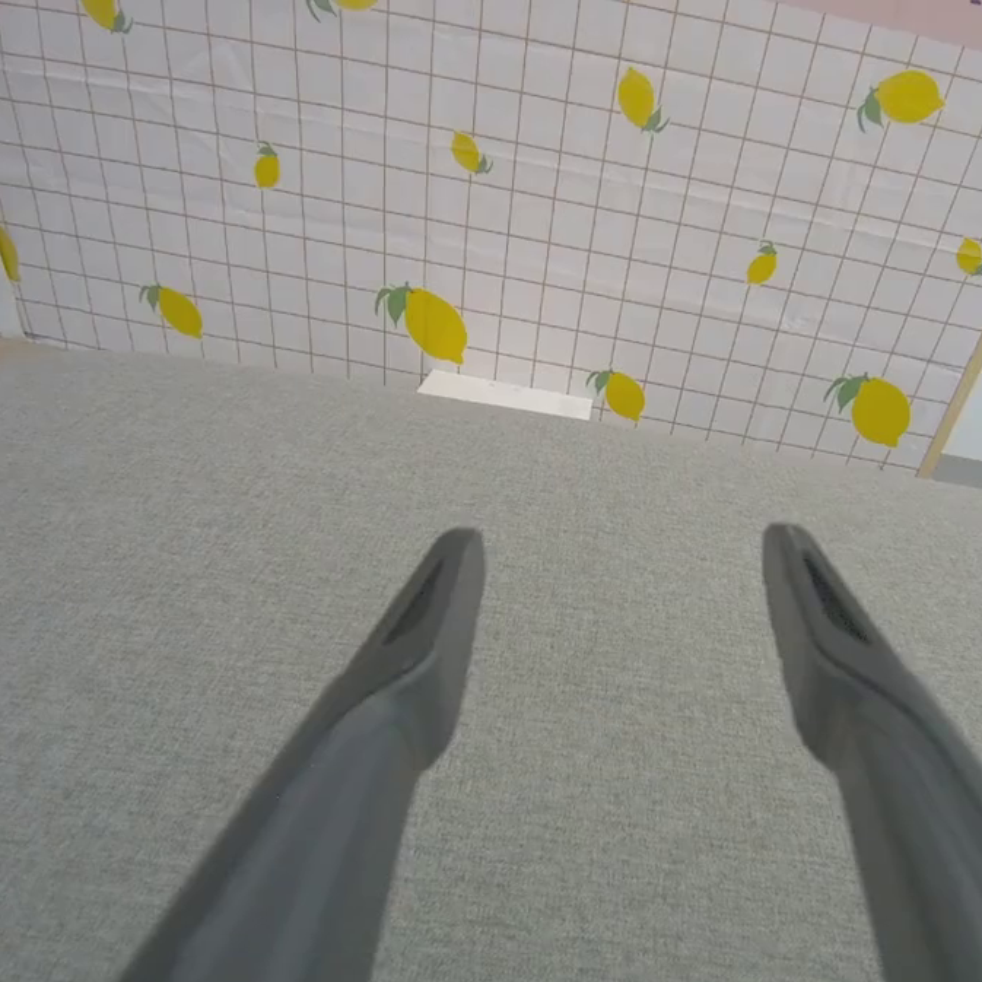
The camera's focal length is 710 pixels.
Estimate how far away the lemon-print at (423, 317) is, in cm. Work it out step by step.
Real size ≈ 12.3 cm
Edges: (386, 287), (463, 350)
Size in the image = √((463 − 386)² + (350 − 287)²) = 99 px
Depth = focal length × real size / size in the image = 710 × 12.3 / 99 = 88.2 cm
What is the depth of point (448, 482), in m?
0.346
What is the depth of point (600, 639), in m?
0.266
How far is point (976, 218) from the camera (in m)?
0.808
